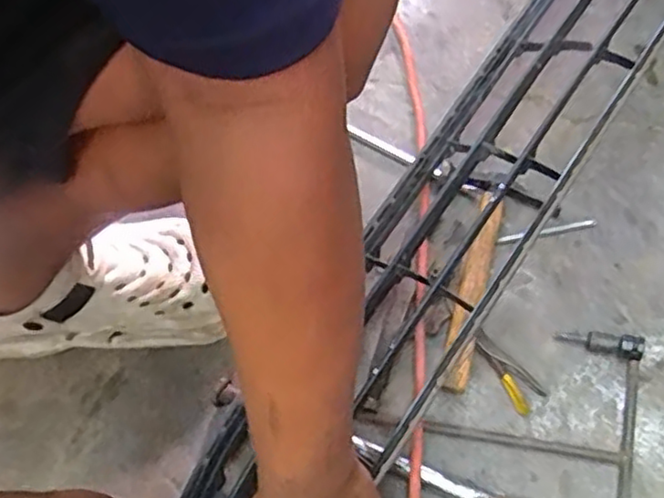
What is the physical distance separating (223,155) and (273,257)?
0.158 feet

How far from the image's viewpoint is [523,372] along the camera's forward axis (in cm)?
57.5

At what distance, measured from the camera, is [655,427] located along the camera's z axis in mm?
538

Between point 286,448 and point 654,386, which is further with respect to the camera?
point 654,386

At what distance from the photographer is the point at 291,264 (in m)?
0.301

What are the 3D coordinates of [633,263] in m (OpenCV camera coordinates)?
(0.294, 0.014, 0.616)

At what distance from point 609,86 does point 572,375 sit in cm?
34.9

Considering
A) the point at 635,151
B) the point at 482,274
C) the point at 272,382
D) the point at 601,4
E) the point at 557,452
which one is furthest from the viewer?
the point at 601,4

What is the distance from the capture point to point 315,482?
385mm

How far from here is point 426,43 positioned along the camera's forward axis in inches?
31.59

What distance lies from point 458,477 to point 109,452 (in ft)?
1.044

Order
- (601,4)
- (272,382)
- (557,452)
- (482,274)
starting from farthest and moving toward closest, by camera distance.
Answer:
(601,4) → (482,274) → (557,452) → (272,382)

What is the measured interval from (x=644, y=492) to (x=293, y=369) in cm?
36.3

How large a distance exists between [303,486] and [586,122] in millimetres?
492

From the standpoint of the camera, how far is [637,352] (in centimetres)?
56.1

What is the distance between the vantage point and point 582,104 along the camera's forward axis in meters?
0.754

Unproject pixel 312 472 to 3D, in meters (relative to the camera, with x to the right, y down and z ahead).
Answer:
(-0.011, 0.132, 0.379)

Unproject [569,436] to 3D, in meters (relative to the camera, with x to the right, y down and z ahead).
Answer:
(0.208, 0.165, 0.546)

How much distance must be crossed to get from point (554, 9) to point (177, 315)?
0.504 m

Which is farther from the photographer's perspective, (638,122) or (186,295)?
(638,122)

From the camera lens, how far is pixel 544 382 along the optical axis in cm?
57.0

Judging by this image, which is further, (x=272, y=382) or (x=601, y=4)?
(x=601, y=4)

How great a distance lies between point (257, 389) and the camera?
364 millimetres
